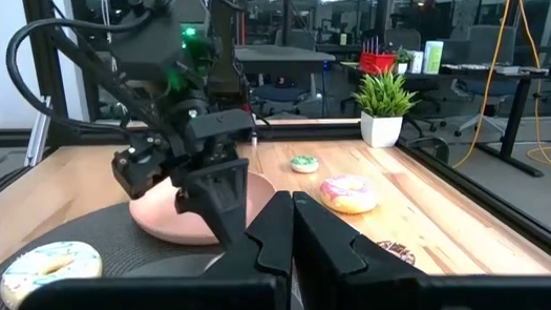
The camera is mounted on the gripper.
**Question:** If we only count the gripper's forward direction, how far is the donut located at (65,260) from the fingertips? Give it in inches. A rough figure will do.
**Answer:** ~7in

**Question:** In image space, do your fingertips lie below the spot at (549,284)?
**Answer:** no

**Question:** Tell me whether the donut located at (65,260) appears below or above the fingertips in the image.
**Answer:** below

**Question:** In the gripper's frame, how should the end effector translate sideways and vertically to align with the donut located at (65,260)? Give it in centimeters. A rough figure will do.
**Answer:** 20cm left; 17cm down

